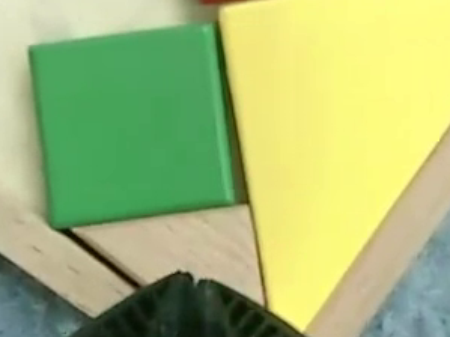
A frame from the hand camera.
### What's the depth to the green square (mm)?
around 126 mm

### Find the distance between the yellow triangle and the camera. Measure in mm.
around 128 mm

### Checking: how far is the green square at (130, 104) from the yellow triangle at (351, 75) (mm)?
around 42 mm

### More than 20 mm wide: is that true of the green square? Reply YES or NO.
YES

